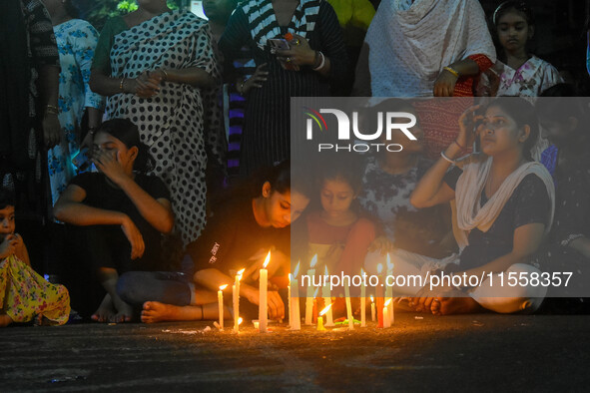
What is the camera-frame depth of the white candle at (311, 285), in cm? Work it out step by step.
Edge pixels: (313, 255), (310, 325)
Physical span across the line of sight ≈ 33.8 cm
Span in pixels = √((313 − 310)² + (325 − 255)²) = 70 px
Focal length ≈ 800 px
Distance from the camera = focal length × physical span / span in pixels = 800 × 33.8 / 70 = 386.3 cm
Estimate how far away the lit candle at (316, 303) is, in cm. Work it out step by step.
Edge pixels: (316, 287), (315, 324)
Physical span across the line of sight ≈ 18.6 cm
Span in pixels = √((316 − 315)² + (324 − 287)²) = 37 px
Distance from the camera = focal length × physical span / span in pixels = 800 × 18.6 / 37 = 402.2 cm
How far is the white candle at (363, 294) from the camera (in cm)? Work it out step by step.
Edge pixels: (363, 269), (362, 327)
Physical span across the line of sight ≈ 27.1 cm
Span in pixels = √((363 − 362)² + (327 − 269)²) = 58 px
Distance from the camera = focal length × physical span / span in pixels = 800 × 27.1 / 58 = 373.8 cm
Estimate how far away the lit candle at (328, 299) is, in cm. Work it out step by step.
Edge pixels: (325, 265), (330, 326)
Physical span across the line of sight ≈ 27.8 cm
Span in pixels = √((330 − 325)² + (326 − 265)²) = 61 px
Distance from the camera = focal length × physical span / span in pixels = 800 × 27.8 / 61 = 364.6 cm
